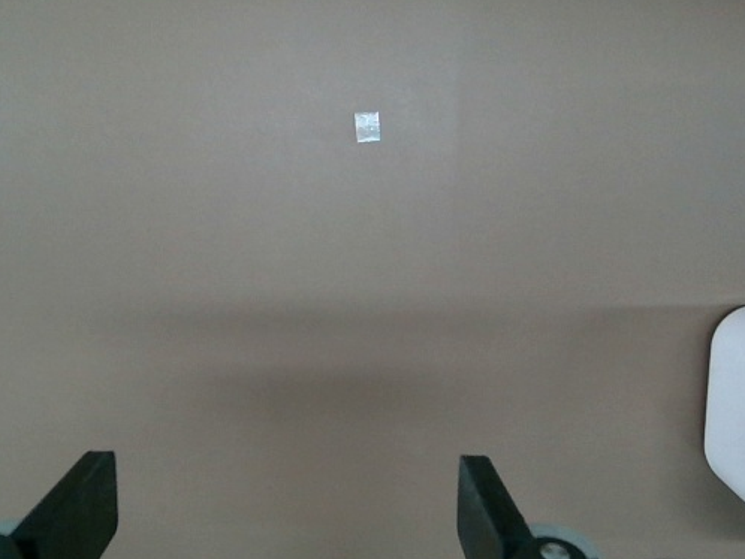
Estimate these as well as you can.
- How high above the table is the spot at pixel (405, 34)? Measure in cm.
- about 0.0 cm
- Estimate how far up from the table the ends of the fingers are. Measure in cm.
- about 44.1 cm
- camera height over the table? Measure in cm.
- about 59.8 cm
